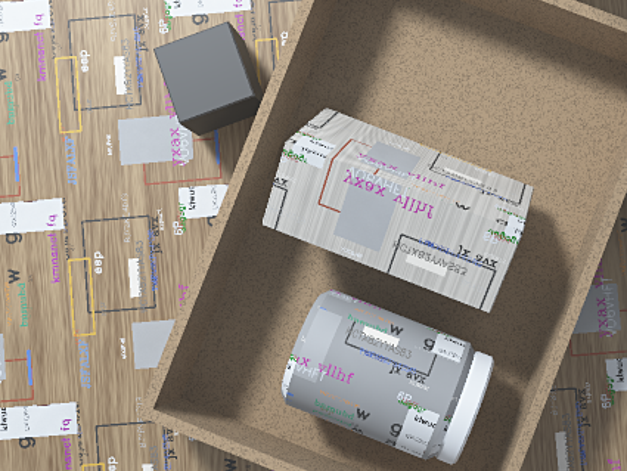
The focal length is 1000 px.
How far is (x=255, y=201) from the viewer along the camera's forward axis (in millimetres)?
776

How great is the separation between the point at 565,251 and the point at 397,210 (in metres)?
0.165

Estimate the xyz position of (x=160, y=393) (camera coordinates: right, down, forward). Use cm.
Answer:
(-10.6, 11.0, 71.4)

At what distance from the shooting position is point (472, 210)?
650 millimetres

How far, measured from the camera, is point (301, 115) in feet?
2.566

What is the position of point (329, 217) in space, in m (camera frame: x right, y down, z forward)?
(0.011, -0.012, 0.675)

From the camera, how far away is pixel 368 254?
67.7 centimetres

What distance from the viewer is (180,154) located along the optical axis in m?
0.796

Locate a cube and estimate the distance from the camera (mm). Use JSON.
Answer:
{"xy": [210, 78], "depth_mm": 736}

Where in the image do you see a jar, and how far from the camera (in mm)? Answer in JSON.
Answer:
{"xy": [387, 377], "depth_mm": 674}

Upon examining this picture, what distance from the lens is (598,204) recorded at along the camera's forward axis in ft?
2.422

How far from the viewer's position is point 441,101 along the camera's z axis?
2.520 feet

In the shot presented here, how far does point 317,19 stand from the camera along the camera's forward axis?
2.447 ft
